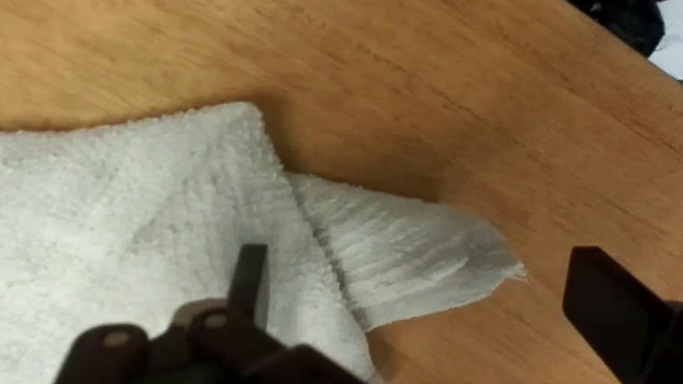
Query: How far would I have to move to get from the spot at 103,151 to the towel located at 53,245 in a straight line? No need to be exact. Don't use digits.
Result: Four centimetres.
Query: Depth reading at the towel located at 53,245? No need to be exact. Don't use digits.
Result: Nineteen centimetres.
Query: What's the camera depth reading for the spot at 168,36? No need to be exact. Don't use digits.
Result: Nineteen centimetres.
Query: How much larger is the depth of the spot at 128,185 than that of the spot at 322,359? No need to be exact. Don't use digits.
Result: Nine centimetres.
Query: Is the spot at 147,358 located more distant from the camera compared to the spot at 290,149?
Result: No.
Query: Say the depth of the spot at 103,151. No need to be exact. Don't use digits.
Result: Eighteen centimetres.
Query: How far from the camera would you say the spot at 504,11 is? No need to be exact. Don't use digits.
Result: Nineteen centimetres.
